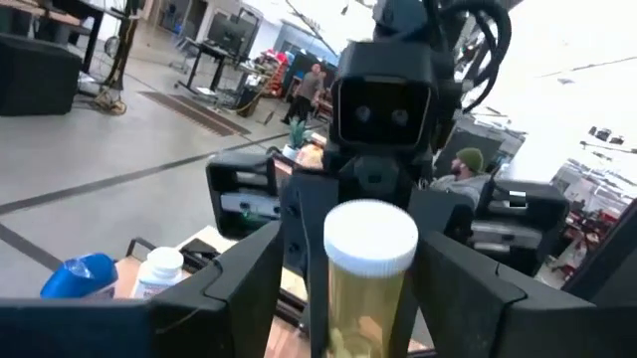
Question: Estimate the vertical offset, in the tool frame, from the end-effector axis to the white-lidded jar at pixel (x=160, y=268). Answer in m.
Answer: The gripper's vertical error to the white-lidded jar at pixel (x=160, y=268), expressed in its own frame, is 0.177 m down.

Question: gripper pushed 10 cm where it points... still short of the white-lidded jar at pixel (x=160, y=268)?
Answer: Yes.

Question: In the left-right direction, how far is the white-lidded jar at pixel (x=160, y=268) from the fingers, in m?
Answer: That's 0.205 m left.

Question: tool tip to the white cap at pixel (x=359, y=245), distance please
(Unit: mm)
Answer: Around 21 mm to the white cap at pixel (x=359, y=245).

